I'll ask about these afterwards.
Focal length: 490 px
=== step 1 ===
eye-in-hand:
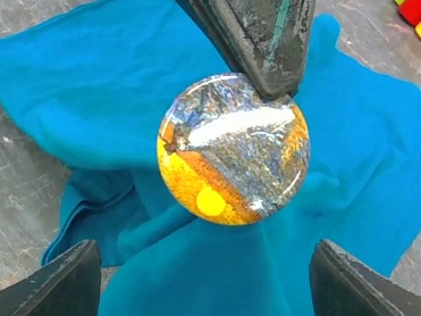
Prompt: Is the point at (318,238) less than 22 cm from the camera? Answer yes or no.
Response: No.

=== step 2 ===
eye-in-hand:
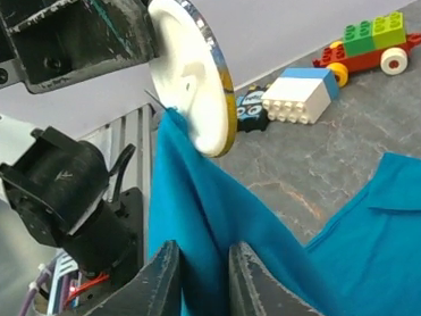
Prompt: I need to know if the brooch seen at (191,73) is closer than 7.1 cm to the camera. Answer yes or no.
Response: No.

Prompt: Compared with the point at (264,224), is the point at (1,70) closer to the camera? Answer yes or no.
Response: No.

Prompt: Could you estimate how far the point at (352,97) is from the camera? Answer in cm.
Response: 54

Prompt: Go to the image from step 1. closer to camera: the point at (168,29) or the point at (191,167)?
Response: point at (191,167)

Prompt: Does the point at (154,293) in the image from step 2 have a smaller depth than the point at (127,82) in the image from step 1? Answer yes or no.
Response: Yes.

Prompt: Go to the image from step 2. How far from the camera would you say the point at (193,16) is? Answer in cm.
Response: 11

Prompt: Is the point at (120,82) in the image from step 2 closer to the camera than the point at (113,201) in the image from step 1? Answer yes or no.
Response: No.

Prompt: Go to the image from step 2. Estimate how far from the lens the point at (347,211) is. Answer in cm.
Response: 42

